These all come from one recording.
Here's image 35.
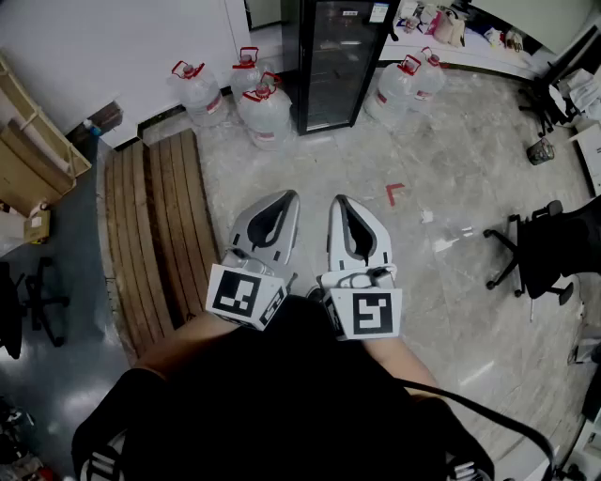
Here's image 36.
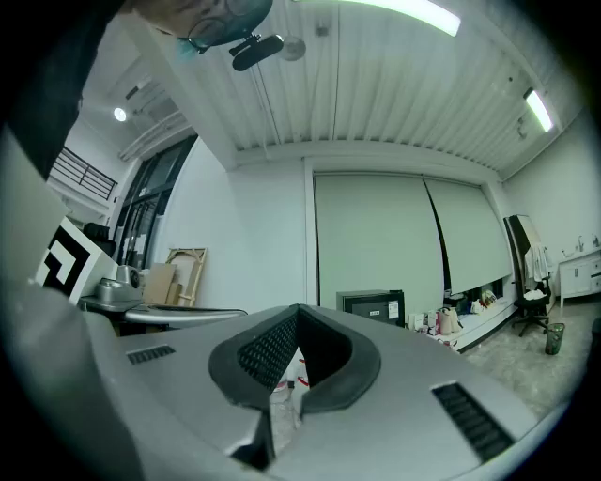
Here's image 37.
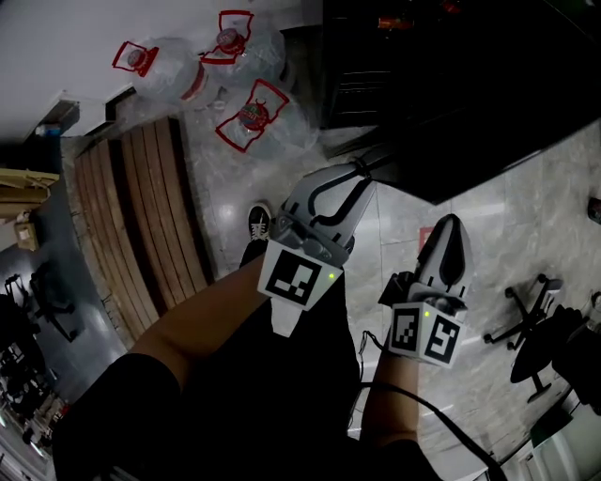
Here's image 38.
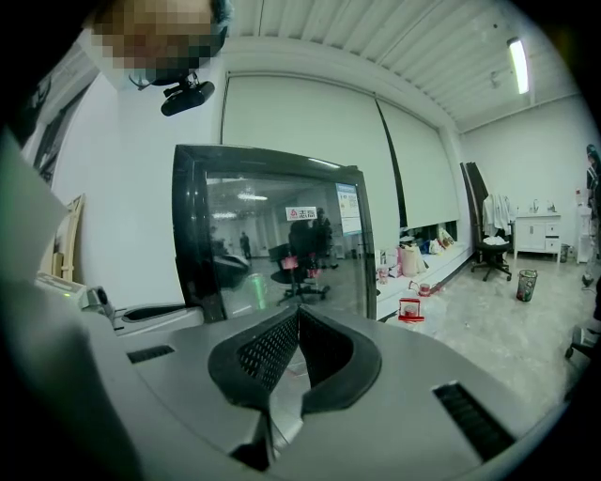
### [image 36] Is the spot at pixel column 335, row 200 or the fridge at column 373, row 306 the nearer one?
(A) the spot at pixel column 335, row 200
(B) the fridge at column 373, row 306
B

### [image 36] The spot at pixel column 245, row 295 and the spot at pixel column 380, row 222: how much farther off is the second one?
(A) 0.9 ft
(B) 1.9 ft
A

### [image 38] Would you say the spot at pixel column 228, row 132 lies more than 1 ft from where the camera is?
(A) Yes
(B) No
A

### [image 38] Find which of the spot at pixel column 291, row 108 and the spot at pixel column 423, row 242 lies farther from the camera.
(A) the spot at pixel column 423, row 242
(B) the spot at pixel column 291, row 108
A

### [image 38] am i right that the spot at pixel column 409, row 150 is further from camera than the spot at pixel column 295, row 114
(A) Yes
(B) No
A

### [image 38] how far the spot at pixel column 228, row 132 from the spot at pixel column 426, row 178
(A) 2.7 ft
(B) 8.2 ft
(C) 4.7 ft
B

